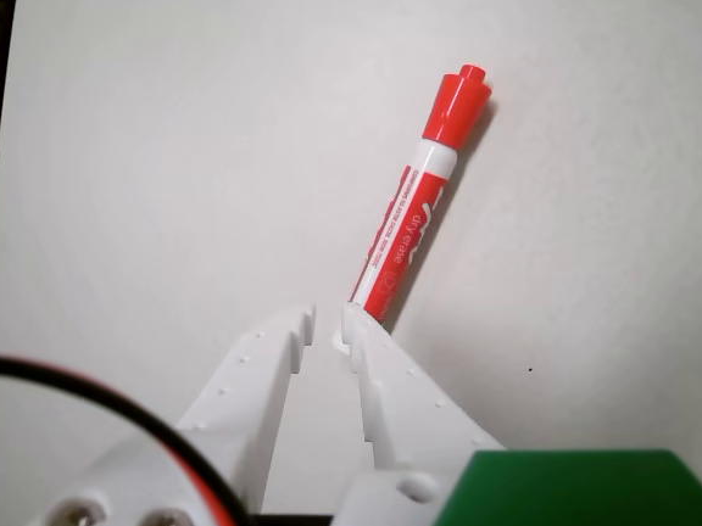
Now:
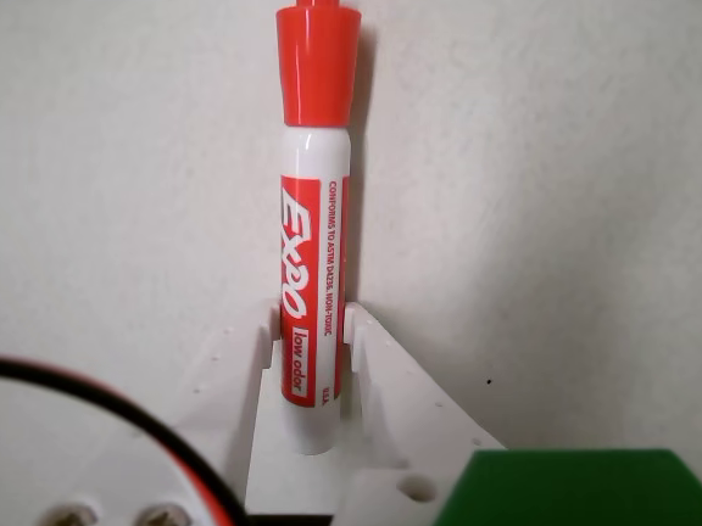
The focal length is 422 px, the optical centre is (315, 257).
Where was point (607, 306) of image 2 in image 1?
[646, 357]
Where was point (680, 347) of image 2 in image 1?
out of view
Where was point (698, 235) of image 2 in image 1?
out of view
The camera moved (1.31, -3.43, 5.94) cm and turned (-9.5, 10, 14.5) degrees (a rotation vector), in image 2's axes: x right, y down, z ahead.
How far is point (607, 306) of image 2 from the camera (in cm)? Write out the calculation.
In image 1: (646, 357)
Lens distortion: small
Corrected for the turn = (646, 357) rotated by (9.5, -10, -14.5) degrees = (543, 212)
Parallax in y = 212 - 306 = -94 px
Pixels from centre = 212 - 257 = -45 px
Depth = (focal length * move down - pixels from centre * move ahead) / parallax = (422 * (-3.43) - (-45) * 5.94) / (-94) = (-1447.46 - (-267.3)) / (-94) = -1180.16 / (-94) = 12.6 cm
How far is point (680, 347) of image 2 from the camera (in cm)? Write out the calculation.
In image 1: out of view, so can't triangulate
Depth: about 12.9 cm
